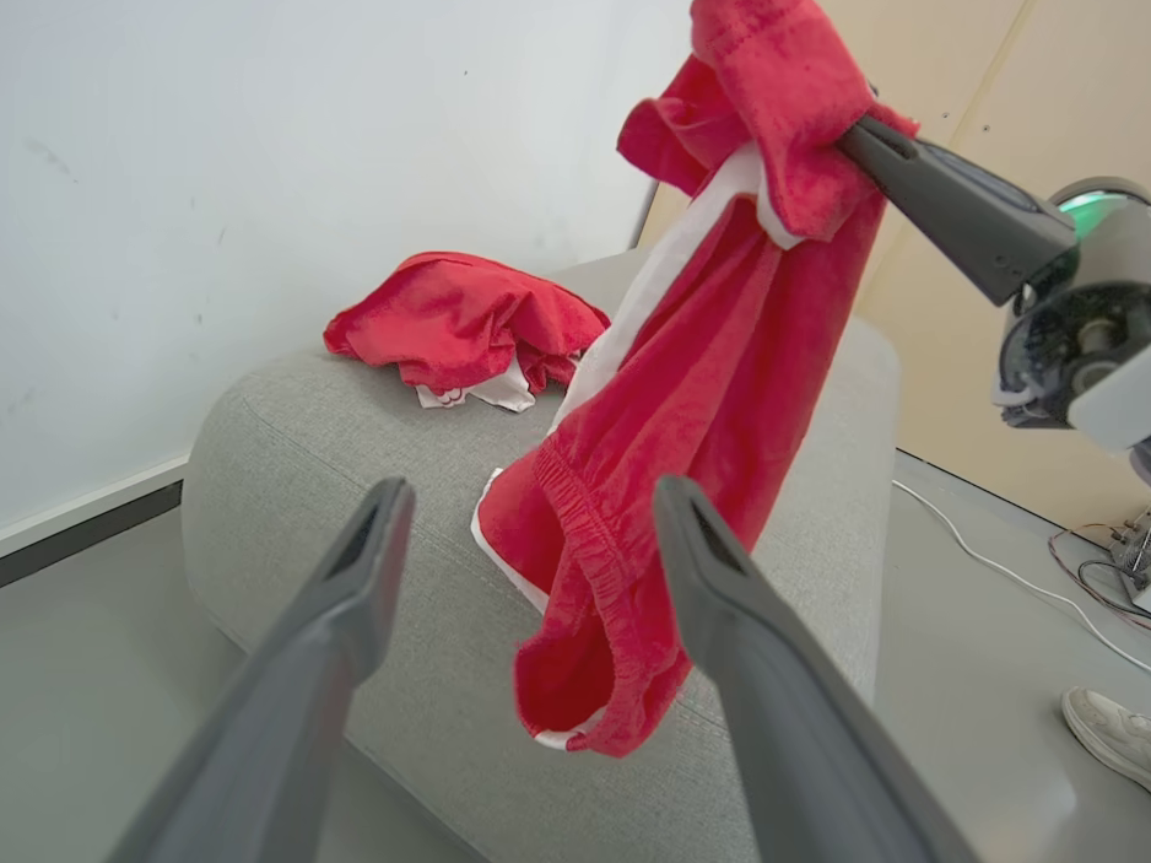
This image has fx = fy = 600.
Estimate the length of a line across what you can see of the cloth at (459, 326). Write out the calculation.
Actual size ≈ 15.9 cm
Edge pixels: (383, 282), (551, 380)
Size in pixels = sqrt((551 - 383)^2 + (380 - 282)^2) = 194 px
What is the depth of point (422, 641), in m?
0.40
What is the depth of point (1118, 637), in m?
1.08
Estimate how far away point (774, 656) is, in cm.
7.1
